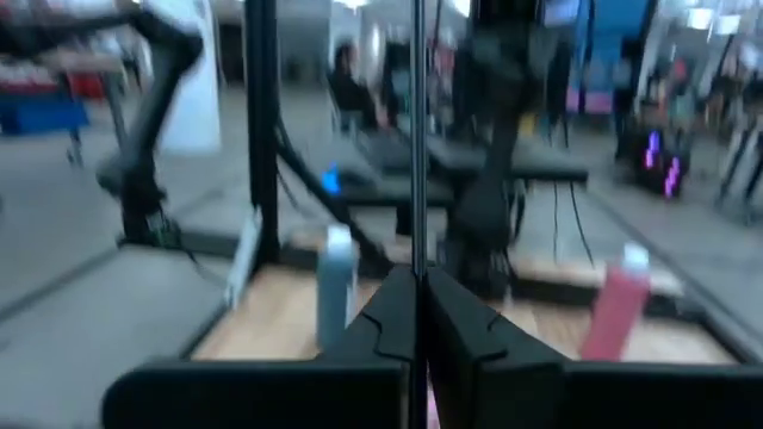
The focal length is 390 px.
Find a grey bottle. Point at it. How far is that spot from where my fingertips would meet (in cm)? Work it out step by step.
Where the fingertips would meet: pixel (418, 281), depth ≈ 10.9 cm
Grey bottle: pixel (337, 257), depth ≈ 44.9 cm
Forward = object depth − fingertip depth = 44.9 − 10.9 = 34.0 cm
Right of the fingertips ≈ -6.0 cm
Down from the fingertips ≈ 3.0 cm
Straight-line distance = √(forward² + right² + down²) = √(34.0² + (-6.0)² + 3.0²) = 34.7 cm
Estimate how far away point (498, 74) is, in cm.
26.7
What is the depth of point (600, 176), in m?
4.86
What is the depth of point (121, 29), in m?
0.57
